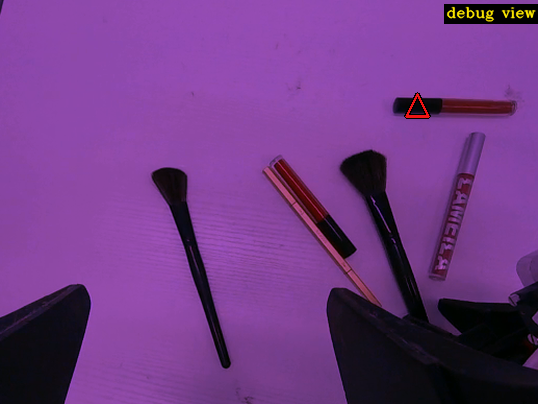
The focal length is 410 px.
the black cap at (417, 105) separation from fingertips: 0.300 m
